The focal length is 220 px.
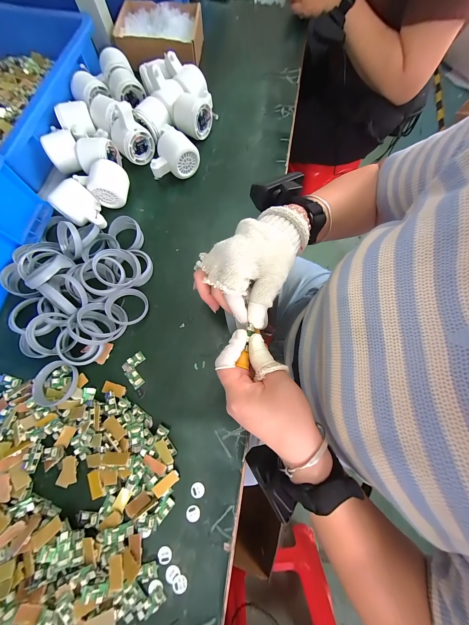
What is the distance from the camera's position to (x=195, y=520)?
10.70 inches

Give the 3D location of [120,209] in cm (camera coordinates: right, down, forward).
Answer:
(-20.7, -18.7, 39.5)

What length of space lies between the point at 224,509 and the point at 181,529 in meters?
0.058

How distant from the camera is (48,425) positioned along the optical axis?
11.76 inches

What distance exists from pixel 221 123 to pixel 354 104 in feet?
1.329

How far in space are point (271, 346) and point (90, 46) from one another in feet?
2.433

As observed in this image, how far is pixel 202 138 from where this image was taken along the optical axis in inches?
16.89

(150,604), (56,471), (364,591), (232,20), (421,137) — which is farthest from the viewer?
(421,137)

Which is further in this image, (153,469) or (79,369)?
(79,369)

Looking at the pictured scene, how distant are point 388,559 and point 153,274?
16.85 inches

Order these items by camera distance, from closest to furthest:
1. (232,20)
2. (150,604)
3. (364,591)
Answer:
(364,591)
(150,604)
(232,20)

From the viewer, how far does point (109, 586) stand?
0.253 m

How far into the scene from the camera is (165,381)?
316mm

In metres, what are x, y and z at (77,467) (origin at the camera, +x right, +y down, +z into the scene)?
(-0.211, 0.208, 0.293)

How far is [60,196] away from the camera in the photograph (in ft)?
1.129

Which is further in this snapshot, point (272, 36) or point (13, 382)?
point (272, 36)

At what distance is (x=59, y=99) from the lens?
0.405 metres

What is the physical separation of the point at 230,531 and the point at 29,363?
35.9 cm

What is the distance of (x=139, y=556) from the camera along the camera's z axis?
26.4cm

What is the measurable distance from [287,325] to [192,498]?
0.319 metres

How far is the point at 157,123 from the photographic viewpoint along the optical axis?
401mm

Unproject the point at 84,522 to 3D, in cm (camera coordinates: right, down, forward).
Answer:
(-18.8, 26.4, 27.3)

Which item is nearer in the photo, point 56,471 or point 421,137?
point 56,471
